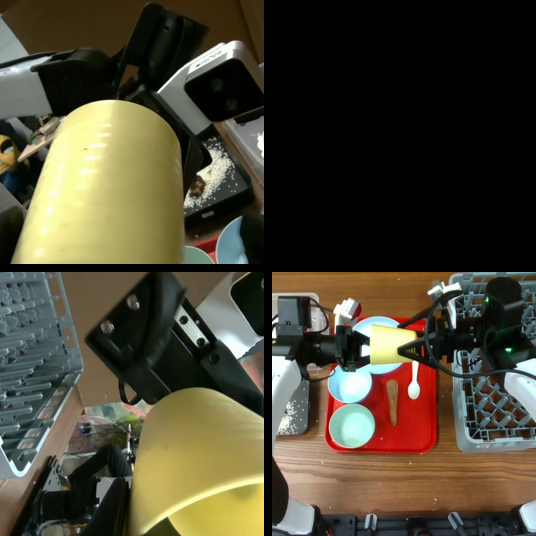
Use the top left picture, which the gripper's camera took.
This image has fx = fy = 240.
1. Depth-wise, the spot at pixel (88, 11) or the spot at pixel (145, 17): which comes first? Answer in a sentence.
The spot at pixel (145, 17) is closest.
2. At what distance from the camera does the spot at pixel (153, 156) appear? (in cm) No need to be exact. Tell me briefly.
9 centimeters or so.
3. How much distance lies between the spot at pixel (7, 107) and the spot at pixel (88, 11), point to point? (in cm) No need to be exact. Tell me briefly.
roughly 61 centimeters
4. How much more remote from the camera is the spot at pixel (255, 53) than the spot at pixel (57, 226)? (in cm) No need to be exact. Tell me briefly.
Something like 75 centimeters.
